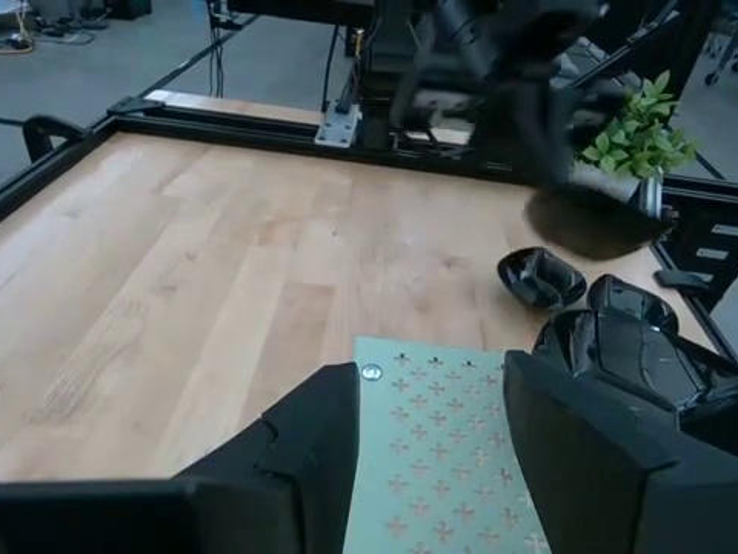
Range to point (196, 71)? (Unit: cm)
371.0 centimeters

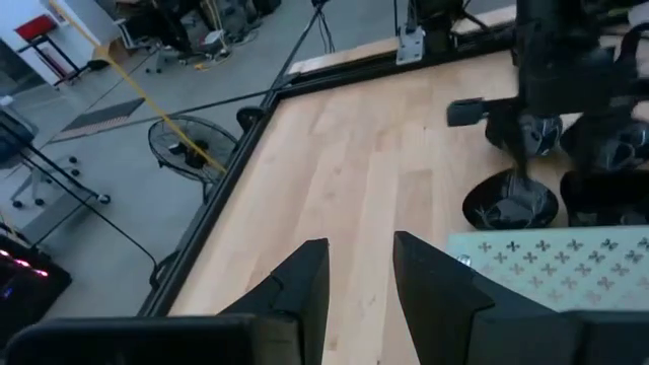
Range to point (572, 186)? (Unit: cm)
33.5 centimeters

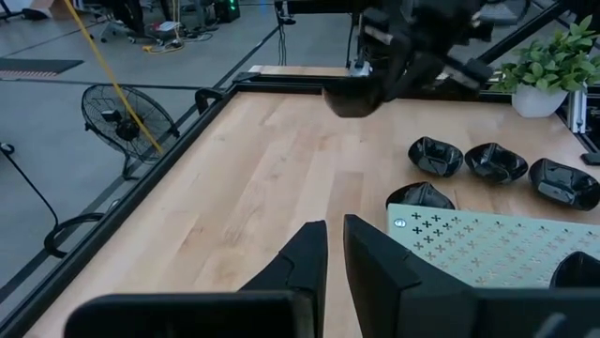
Range to point (307, 50)? (Unit: cm)
351.2 centimeters

